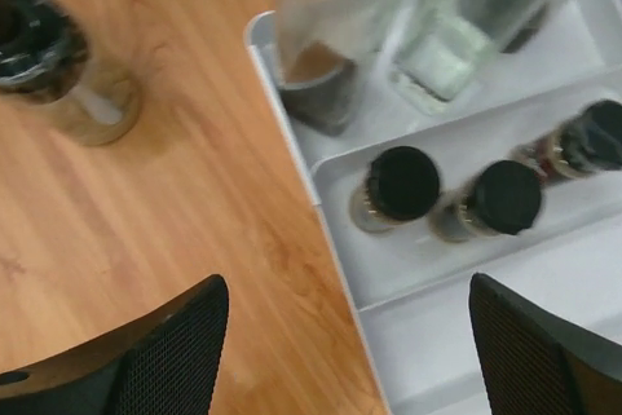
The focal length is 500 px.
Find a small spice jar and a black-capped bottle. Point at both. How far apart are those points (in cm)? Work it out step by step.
Small spice jar: at (400, 189), depth ≈ 26.6 cm
Black-capped bottle: at (23, 45), depth ≈ 24.6 cm
Offset across the image ≈ 20.1 cm
Depth offset = 26.6 - 24.6 = 2.0 cm
Straight-line distance = sqrt(offset across the image^2 + depth offset^2) = sqrt(20.1^2 + 2.0^2) = 20.2 cm
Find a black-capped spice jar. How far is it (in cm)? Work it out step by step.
Pixel: (600, 140)
Edge pixels: (565, 123), (594, 173)
Apparent span = sqrt((594 - 565)^2 + (173 - 123)^2) = 58 px
Real span ≈ 3.4 cm
Distance = focal length * real span / apparent span = 500 * 3.4 / 58 = 29.3 cm
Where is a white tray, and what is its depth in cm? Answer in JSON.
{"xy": [621, 259], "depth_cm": 38.7}
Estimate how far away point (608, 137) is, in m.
0.281
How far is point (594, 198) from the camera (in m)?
0.390
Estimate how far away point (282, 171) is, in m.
0.370
